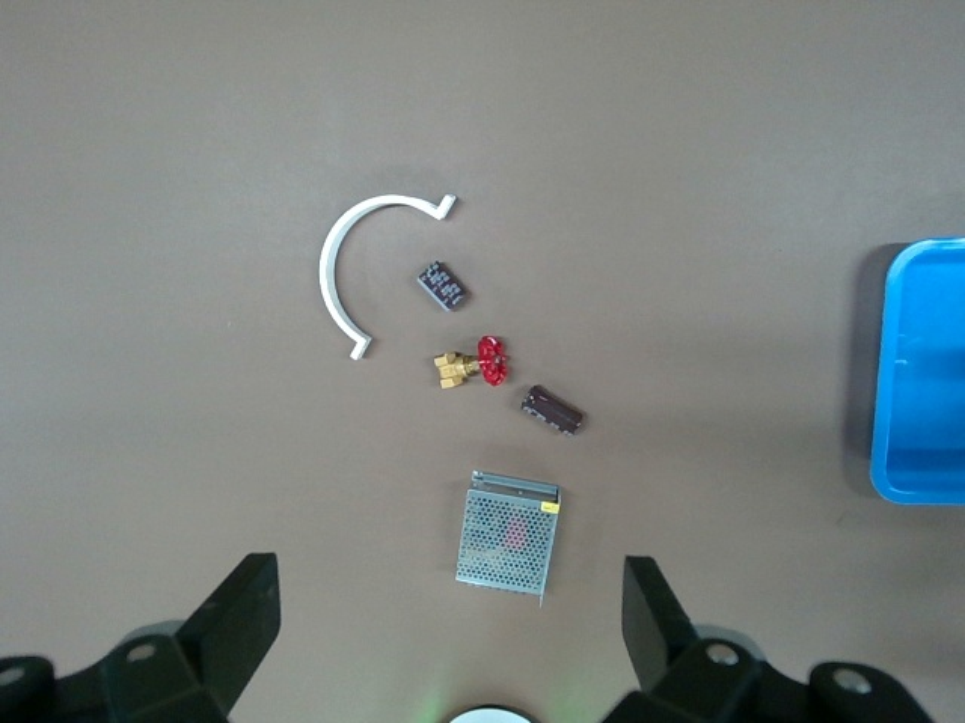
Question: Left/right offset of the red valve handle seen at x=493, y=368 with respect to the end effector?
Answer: right by 1.6 centimetres

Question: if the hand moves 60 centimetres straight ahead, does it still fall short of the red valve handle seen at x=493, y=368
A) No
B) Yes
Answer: A) No

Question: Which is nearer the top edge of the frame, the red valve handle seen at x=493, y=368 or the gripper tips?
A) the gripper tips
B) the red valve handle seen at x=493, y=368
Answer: B) the red valve handle seen at x=493, y=368

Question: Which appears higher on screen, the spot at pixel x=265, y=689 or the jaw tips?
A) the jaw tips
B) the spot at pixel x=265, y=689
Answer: A) the jaw tips

